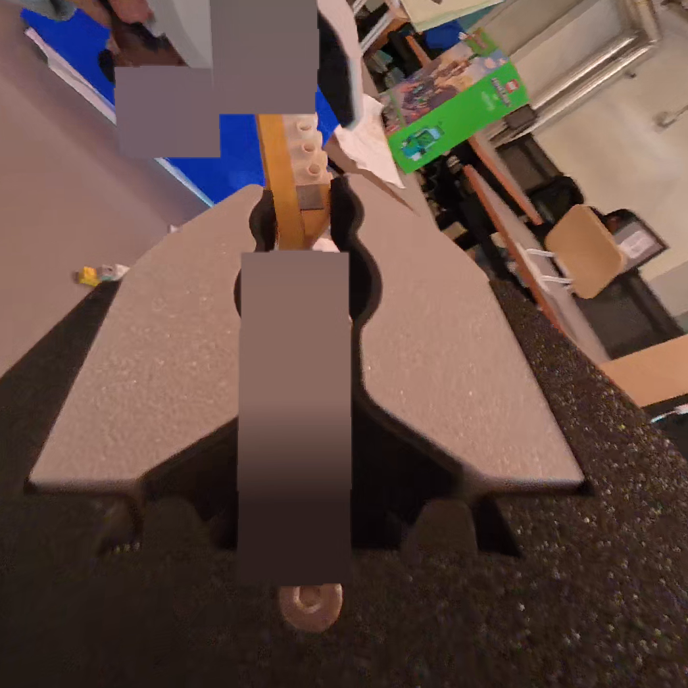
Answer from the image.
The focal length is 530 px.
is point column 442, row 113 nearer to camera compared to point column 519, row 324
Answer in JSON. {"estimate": false}
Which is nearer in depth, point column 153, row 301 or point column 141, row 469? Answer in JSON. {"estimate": "point column 141, row 469"}
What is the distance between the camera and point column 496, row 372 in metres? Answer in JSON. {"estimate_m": 0.080}
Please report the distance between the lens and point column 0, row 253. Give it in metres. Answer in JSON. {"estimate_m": 0.276}
